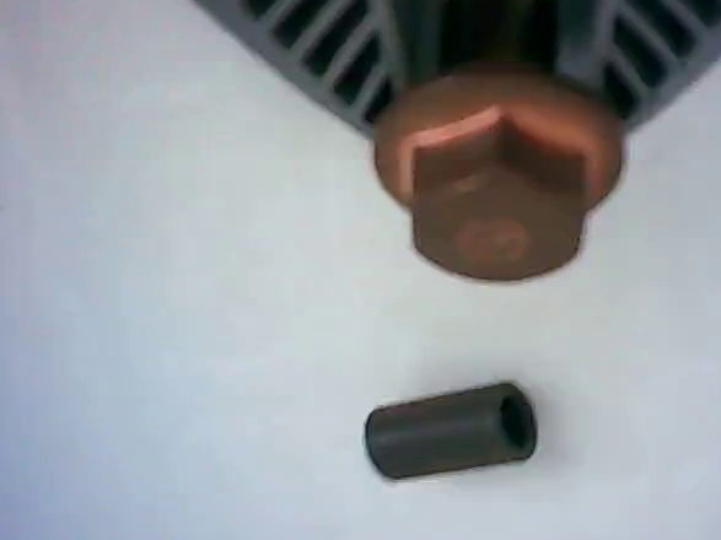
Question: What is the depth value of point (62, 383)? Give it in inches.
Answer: 7.4 in

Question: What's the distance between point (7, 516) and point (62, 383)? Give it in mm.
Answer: 43 mm

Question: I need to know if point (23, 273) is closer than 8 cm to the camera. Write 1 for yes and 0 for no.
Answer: 0

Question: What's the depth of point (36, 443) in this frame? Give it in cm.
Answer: 18.0 cm

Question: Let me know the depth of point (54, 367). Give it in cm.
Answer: 18.8 cm

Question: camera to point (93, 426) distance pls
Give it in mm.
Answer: 189 mm

